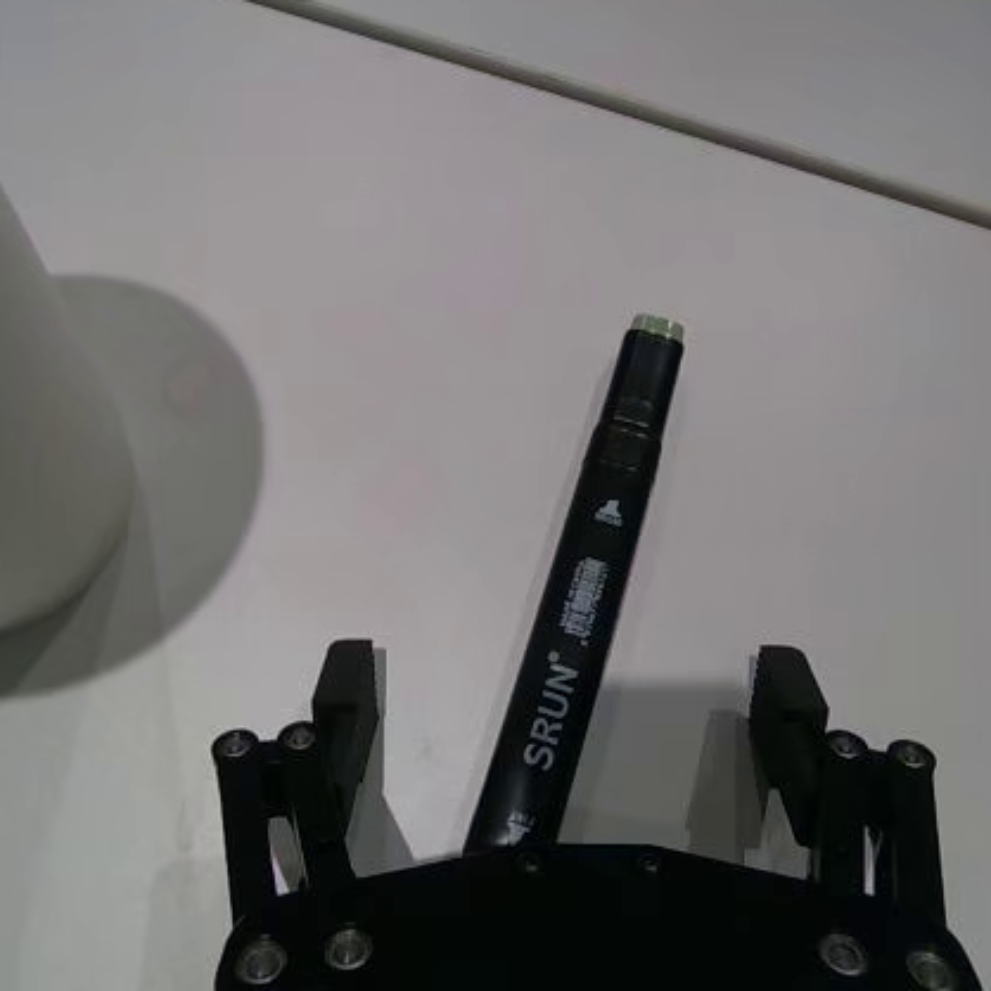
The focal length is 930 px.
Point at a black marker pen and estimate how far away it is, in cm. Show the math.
Pixel: (532, 776)
Opposite edges: (549, 579), (619, 601)
Apparent size = sqrt((619 - 549)^2 + (601 - 579)^2) = 73 px
True size ≈ 1.4 cm
Depth = focal length * true size / apparent size = 930 * 1.4 / 73 = 17.8 cm
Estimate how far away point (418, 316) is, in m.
0.224
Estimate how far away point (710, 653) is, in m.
0.192
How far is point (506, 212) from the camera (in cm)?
23.8
